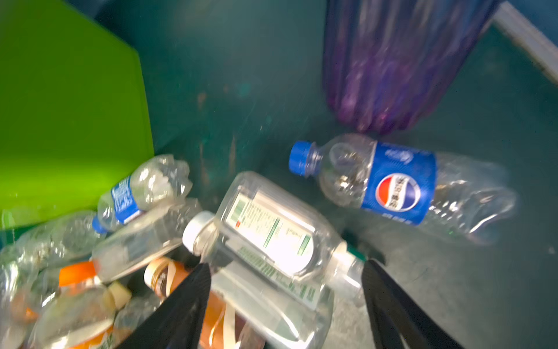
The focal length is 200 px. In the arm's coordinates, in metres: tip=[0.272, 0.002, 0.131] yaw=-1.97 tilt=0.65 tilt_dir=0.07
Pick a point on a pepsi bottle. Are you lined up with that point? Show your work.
Pepsi bottle: at (398, 187)
Spot straight below the gripper: (305, 234)
Offset right in the picture ≈ 0.069 m
Offset up in the picture ≈ 0.035 m
Picture right, in the arm's axes = (cos(yaw), sin(yaw)) = (cos(-1.97), sin(-1.97)) = (-0.389, -0.921)
Picture up, in the arm's axes = (-sin(yaw), cos(yaw)) = (0.921, -0.389)
Move = offset right * picture right + offset up * picture up = 0.069 * (-0.389, -0.921) + 0.035 * (0.921, -0.389) = (0.005, -0.077) m
Target = tip + move = (0.272, 0.002) + (0.005, -0.077) = (0.277, -0.075) m
Length of the move = sqrt(0.005^2 + (-0.077)^2) = 0.077 m
Lined up (within 0.02 m)? 0.077 >= 0.02, so no
